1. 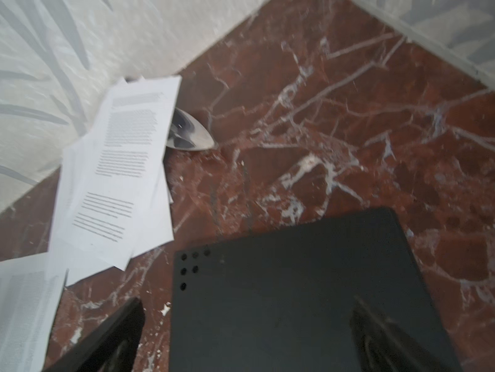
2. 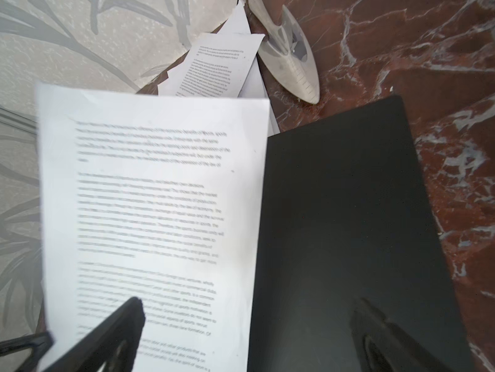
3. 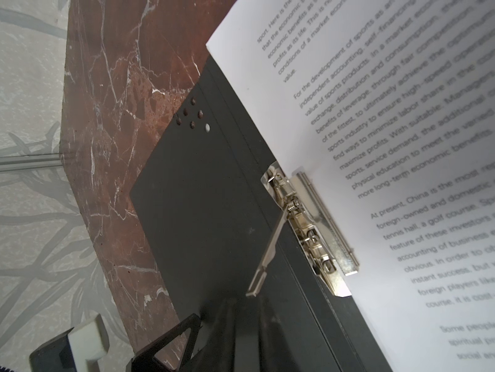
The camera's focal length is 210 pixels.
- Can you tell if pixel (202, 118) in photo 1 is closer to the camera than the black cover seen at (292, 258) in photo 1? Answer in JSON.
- {"result": false}
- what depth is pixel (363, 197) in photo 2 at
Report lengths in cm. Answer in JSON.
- {"result_cm": 21.3}
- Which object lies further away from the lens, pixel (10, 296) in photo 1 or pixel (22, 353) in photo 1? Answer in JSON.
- {"result": "pixel (10, 296) in photo 1"}
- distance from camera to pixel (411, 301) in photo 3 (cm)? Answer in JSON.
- {"result_cm": 12.0}
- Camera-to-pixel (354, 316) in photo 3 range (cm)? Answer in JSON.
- {"result_cm": 14.4}
